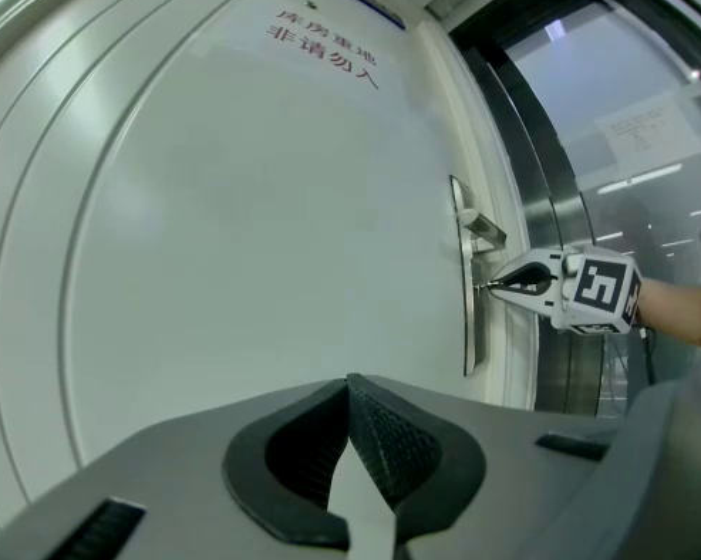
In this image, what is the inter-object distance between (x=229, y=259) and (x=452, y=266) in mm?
288

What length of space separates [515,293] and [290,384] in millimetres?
309

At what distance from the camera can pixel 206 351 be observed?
0.418ft

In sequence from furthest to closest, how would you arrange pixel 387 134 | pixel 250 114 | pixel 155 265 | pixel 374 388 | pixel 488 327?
pixel 488 327, pixel 387 134, pixel 250 114, pixel 155 265, pixel 374 388

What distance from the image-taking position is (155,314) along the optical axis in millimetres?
112

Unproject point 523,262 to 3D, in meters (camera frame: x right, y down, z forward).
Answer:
(0.254, -0.025, 0.263)

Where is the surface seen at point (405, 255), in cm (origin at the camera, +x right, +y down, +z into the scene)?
(6.5, -2.9, 24.7)

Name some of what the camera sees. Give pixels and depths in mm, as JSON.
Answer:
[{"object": "plate", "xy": [468, 319], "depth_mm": 303}]

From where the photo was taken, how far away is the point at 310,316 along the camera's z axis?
173 millimetres

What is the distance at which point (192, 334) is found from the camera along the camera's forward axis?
12.4cm

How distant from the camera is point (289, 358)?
0.159m

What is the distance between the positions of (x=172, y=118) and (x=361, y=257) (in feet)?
0.709

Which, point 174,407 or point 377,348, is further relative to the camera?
point 377,348

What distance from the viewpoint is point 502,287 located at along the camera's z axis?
28.3 centimetres

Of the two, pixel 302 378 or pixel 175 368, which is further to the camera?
pixel 302 378

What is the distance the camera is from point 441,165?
0.333 m

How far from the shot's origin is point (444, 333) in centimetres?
27.0

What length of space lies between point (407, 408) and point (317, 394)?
0.039m
